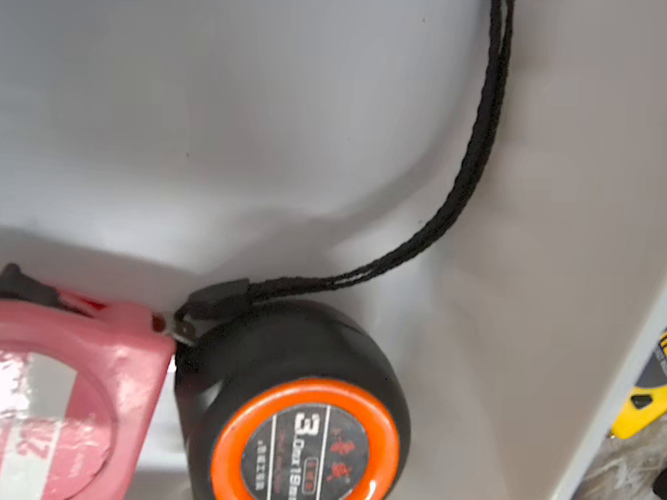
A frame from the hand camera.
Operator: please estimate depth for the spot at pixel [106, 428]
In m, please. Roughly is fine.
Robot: 0.11 m
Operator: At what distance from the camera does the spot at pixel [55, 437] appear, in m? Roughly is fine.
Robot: 0.11 m
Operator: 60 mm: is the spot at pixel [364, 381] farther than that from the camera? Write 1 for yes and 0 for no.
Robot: 1
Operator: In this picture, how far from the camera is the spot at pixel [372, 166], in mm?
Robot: 138 mm
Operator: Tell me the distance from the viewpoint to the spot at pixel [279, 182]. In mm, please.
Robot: 131 mm
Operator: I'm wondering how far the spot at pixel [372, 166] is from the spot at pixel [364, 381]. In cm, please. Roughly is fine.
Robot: 5 cm
